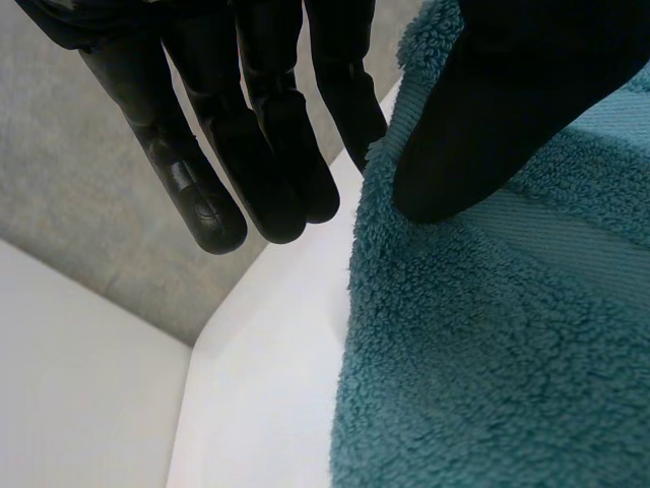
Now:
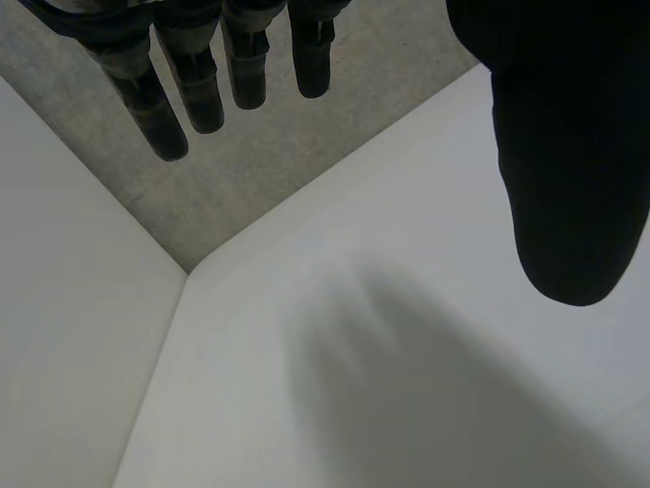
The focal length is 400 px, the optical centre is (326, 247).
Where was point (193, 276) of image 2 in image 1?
[197, 346]
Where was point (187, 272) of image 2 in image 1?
[191, 345]
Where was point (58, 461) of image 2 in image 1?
out of view
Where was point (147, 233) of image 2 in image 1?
[133, 316]
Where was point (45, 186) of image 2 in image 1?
out of view
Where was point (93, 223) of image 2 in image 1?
[59, 327]
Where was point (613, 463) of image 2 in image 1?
out of view
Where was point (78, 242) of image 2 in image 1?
[40, 358]
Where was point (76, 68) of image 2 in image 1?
[2, 158]
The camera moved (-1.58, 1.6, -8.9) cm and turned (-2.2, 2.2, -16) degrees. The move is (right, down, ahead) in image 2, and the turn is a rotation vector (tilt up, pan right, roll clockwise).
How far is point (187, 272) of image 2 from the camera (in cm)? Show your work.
In image 1: (191, 345)
Lens distortion: small
Without the rotation = (191, 345) rotated by (2.2, -2.2, 16) degrees = (155, 287)
Disparity in x = 155 - 187 = -32 px
Pixels from centre = 155 - 326 = -171 px
Depth = (focal length * move right - pixels from centre * move ahead) / disparity = (400 * (-1.58) - (-171) * (-8.9)) / (-32) = (-632 - 1521.9) / (-32) = -2153.9 / (-32) = 67.3 cm
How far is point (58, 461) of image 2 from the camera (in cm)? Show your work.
In image 1: out of view, so can't triangulate
Depth ~ 27.7 cm
